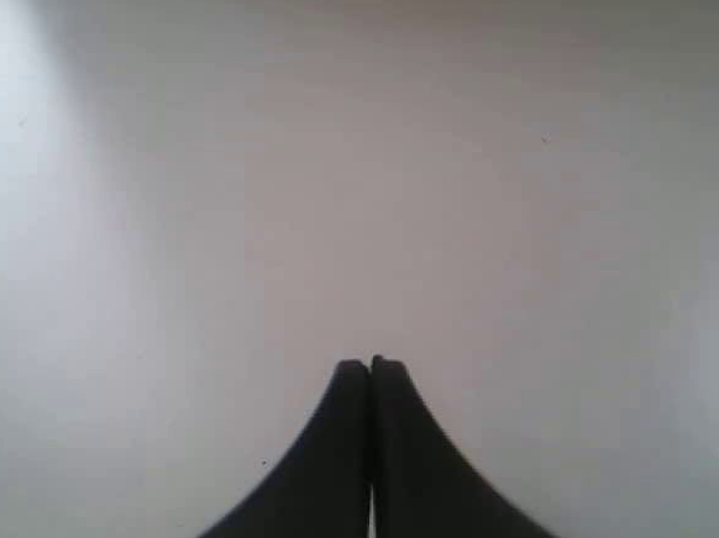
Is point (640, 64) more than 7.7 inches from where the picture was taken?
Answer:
yes
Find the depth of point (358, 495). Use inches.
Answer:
3.0 inches from the camera.
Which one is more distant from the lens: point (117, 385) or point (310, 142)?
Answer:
Point (310, 142), I'd say.
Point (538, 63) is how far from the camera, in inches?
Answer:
Looks like 18.5 inches.
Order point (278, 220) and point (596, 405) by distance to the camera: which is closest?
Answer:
Point (596, 405), I think.
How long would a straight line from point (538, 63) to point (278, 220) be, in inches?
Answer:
Close to 10.1 inches.
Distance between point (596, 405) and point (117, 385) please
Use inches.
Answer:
Roughly 8.2 inches.
